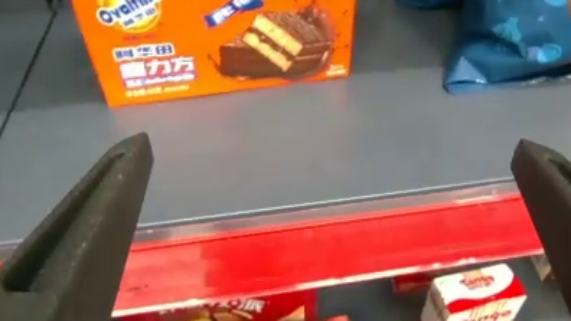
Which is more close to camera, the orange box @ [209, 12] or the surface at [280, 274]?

the surface at [280, 274]

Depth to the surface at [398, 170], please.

roughly 283 mm

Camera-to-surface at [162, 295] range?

roughly 260 mm

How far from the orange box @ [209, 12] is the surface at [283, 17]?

roughly 48 mm

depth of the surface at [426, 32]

roughly 407 mm

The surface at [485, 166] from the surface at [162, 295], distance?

roughly 200 mm

